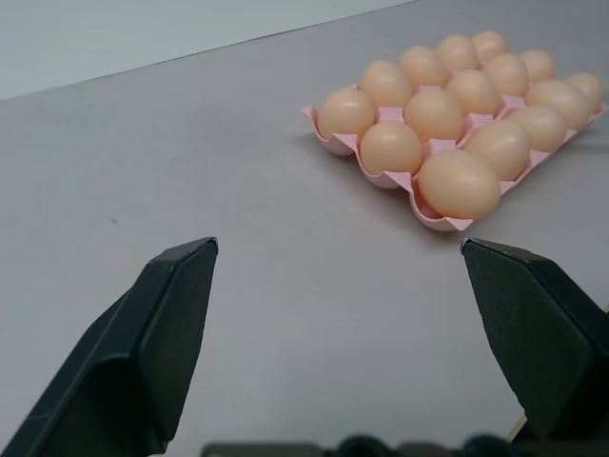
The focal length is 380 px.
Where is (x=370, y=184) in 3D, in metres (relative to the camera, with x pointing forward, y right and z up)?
(0.256, 0.044, 0.032)

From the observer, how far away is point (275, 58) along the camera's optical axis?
0.36m

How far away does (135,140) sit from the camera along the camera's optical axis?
0.26 metres

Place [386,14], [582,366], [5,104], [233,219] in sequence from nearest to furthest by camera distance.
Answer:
[582,366] → [233,219] → [5,104] → [386,14]

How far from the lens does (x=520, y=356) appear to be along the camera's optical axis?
0.252ft

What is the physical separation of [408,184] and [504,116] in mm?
118

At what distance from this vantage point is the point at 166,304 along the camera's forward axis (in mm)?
67

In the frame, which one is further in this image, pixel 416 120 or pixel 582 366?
pixel 416 120

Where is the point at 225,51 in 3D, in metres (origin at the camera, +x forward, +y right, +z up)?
(0.355, -0.076, 0.171)

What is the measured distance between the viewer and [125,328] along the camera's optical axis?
0.06 metres

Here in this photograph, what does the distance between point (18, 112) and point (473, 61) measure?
13.99 inches

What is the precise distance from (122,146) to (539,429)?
26.8 centimetres

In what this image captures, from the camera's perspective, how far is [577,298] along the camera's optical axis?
0.221ft

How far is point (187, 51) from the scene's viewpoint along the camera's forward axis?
0.35 meters

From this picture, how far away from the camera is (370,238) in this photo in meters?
0.23

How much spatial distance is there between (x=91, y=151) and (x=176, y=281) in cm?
22.2

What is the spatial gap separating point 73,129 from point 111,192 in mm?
76

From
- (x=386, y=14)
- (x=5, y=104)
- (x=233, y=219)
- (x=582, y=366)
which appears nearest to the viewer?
(x=582, y=366)

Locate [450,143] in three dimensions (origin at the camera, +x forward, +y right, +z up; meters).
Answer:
(0.242, 0.094, 0.057)

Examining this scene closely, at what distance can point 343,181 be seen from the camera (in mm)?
255

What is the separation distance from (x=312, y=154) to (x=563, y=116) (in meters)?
0.17

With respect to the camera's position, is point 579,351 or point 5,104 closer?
point 579,351

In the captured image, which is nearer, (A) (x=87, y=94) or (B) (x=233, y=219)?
(B) (x=233, y=219)
